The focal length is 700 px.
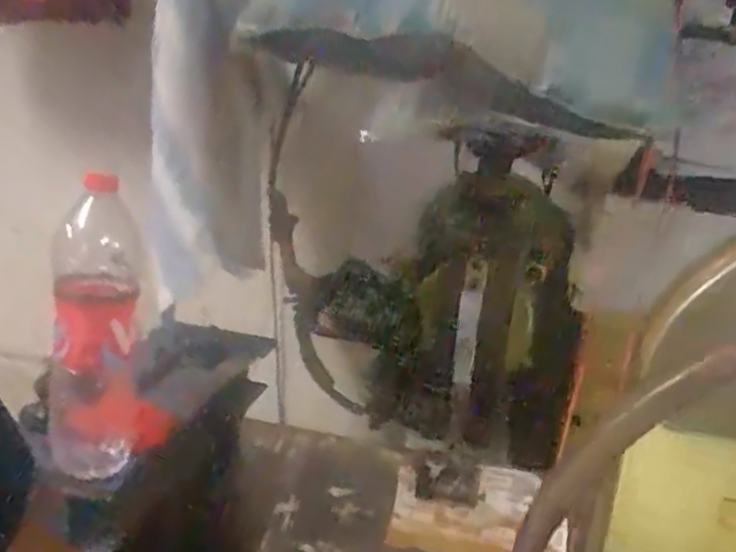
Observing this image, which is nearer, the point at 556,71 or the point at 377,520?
the point at 556,71

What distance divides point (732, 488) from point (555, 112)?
0.349 m

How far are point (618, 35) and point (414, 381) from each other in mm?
522

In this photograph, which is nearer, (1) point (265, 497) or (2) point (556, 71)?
(2) point (556, 71)

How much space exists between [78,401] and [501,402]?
507 millimetres

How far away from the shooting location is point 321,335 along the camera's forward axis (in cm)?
92.8

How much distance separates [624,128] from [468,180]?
37.8 centimetres

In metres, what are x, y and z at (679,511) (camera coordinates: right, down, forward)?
(0.260, 0.196, 0.583)

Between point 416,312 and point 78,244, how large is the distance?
41.3 centimetres

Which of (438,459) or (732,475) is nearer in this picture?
(732,475)

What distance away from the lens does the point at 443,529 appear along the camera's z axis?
2.874 ft

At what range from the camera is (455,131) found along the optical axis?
873mm

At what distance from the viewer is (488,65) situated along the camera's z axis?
620 mm

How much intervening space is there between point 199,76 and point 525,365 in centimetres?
70.3

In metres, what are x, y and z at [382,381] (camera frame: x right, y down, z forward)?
(0.019, 0.141, 0.935)

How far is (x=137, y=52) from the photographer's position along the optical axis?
1.185m

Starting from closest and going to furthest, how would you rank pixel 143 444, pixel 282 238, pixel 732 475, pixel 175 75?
pixel 732 475 → pixel 143 444 → pixel 282 238 → pixel 175 75

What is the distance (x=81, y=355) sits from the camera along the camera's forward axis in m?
0.702

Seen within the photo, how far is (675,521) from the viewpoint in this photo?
584 millimetres

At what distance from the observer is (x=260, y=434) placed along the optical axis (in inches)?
37.22

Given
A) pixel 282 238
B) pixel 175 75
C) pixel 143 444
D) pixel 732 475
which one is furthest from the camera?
pixel 175 75

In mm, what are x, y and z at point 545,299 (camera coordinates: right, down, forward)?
(226, 30, 889)

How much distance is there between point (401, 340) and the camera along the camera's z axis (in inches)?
35.91
